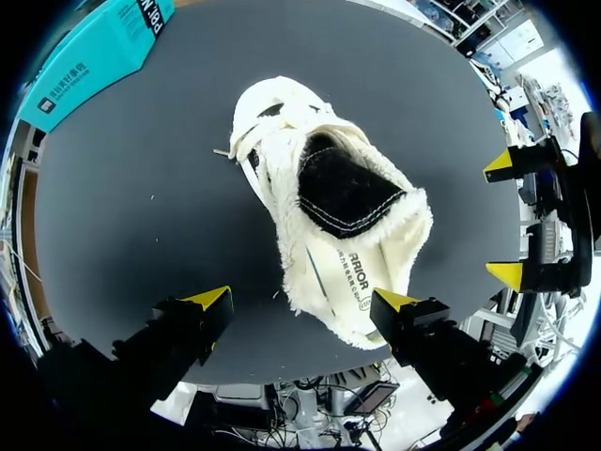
Pixel (182,155) appears at a camera distance of 6.8 inches.
Comparing pixel (287,154) and pixel (325,66), the more distant object is pixel (325,66).
From where the picture was taken, pixel (244,233) is about 7.1 inches away.
From the lens, pixel (262,95) is about 5.4 inches away.
Looking through the camera, pixel (333,347) is about 7.4 inches away.
Looking through the camera, pixel (165,282) is about 6.4 inches away.
